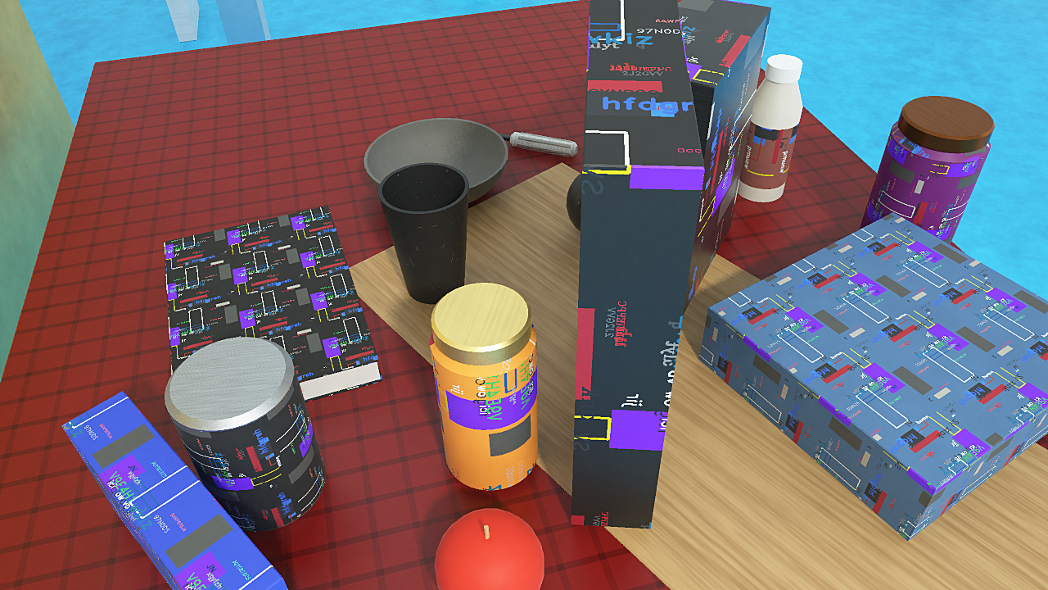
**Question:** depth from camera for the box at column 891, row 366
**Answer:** 54 cm.

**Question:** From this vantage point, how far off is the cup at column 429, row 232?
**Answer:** 62 cm.

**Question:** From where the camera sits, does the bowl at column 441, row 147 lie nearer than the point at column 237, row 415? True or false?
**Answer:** False.

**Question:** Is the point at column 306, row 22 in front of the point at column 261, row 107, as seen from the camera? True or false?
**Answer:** False.

